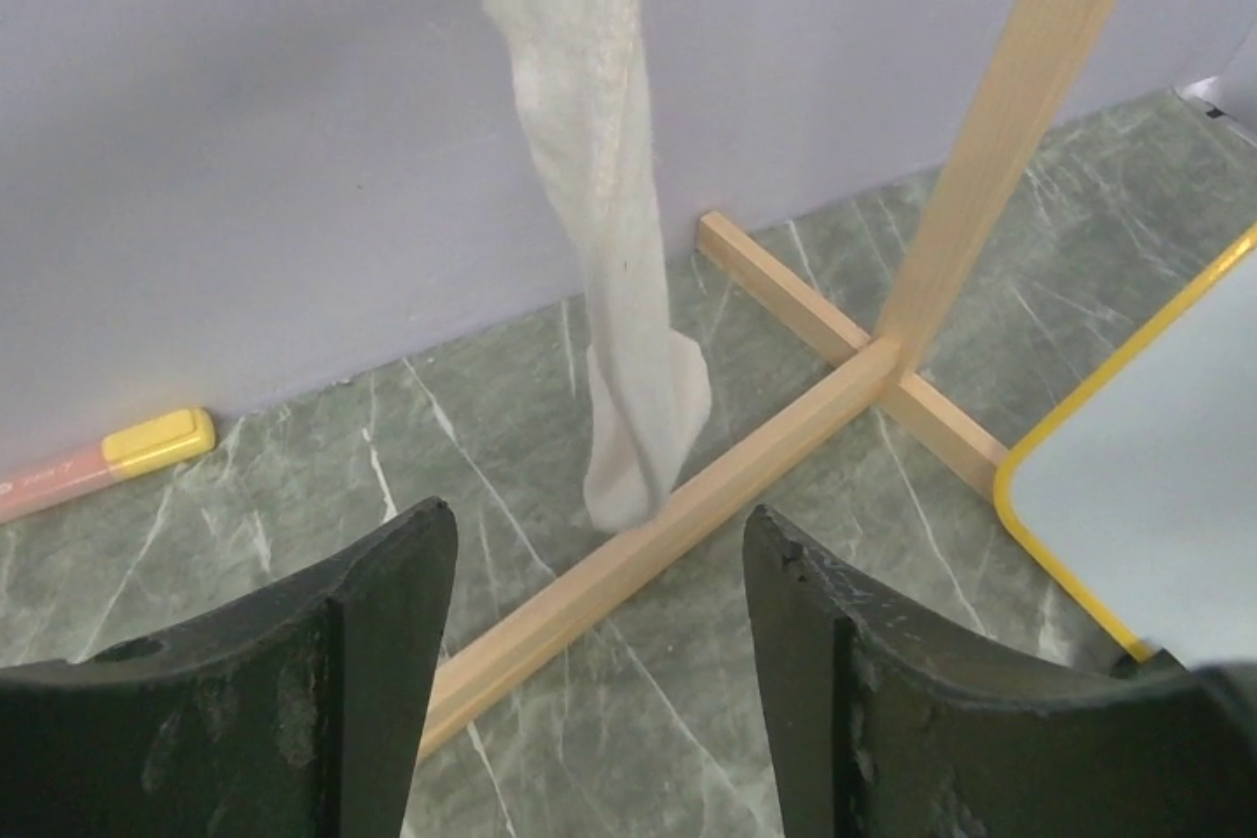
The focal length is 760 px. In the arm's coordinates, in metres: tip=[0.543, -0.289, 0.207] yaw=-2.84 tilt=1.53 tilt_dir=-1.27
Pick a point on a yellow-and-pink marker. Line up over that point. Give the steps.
Yellow-and-pink marker: at (170, 437)
Going straight down, the gripper lands at: (597, 747)
Gap right in the image: about -0.206 m
Gap up in the image: about 0.130 m
Image right, in the arm's axes = (cos(yaw), sin(yaw)) = (cos(-2.84), sin(-2.84)) = (-0.955, -0.297)
Image up, in the arm's axes = (-sin(yaw), cos(yaw)) = (0.297, -0.955)
Move = gap right * image right + gap up * image up = -0.206 * (-0.955, -0.297) + 0.130 * (0.297, -0.955) = (0.235, -0.063) m
Target = tip + move = (0.543, -0.289) + (0.235, -0.063) = (0.778, -0.352) m
Distance to move = sqrt(0.235^2 + (-0.063)^2) = 0.243 m
Lined up already (within 0.02 m)? 0.243 >= 0.02, so no
